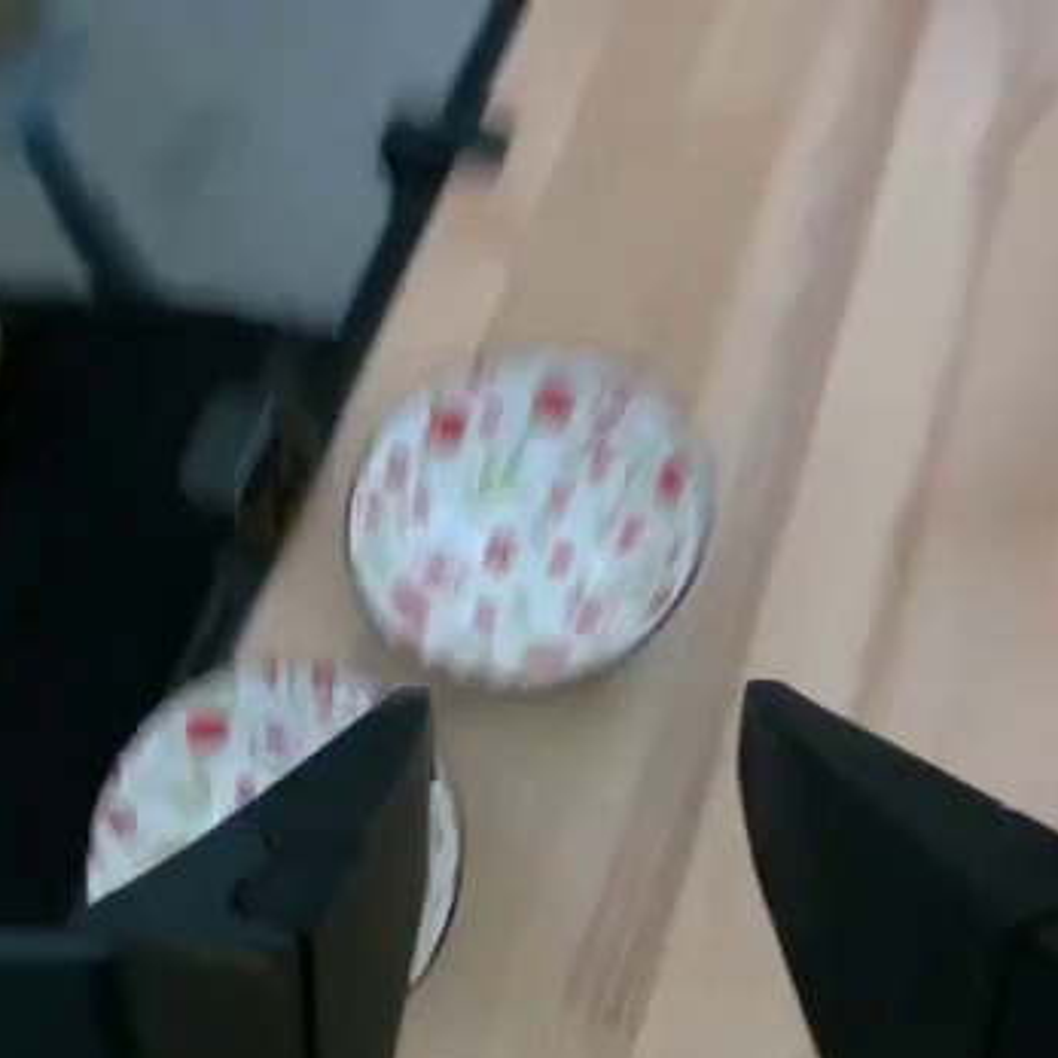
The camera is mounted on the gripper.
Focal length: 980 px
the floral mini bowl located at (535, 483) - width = 12.4 centimetres
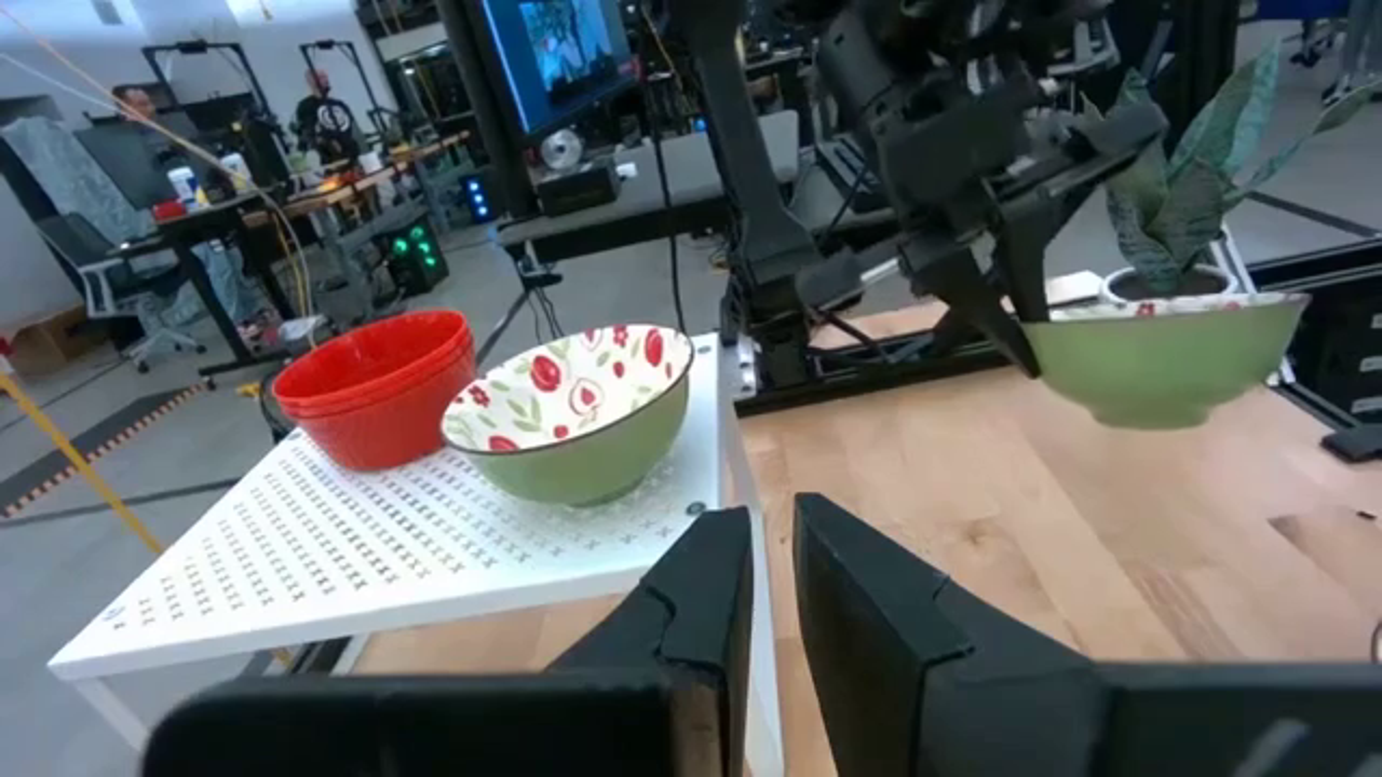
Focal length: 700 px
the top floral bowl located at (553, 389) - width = 9.7 centimetres
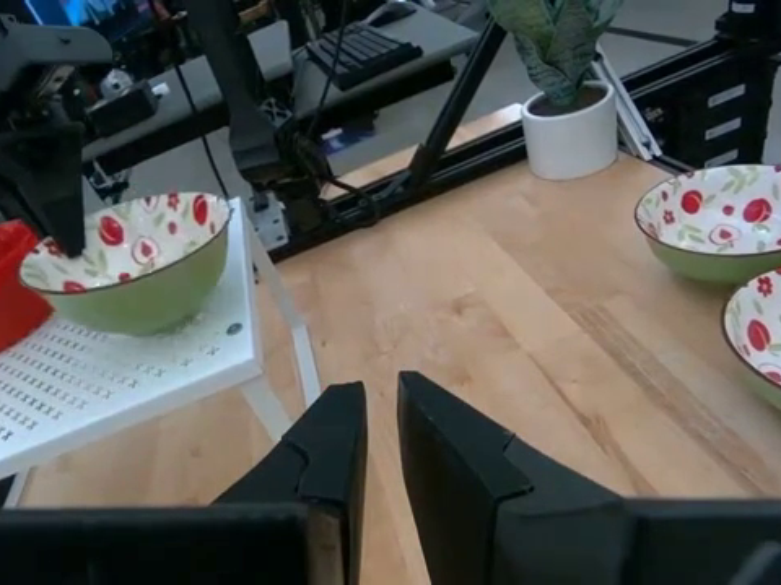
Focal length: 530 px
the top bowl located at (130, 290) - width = 11.7 centimetres
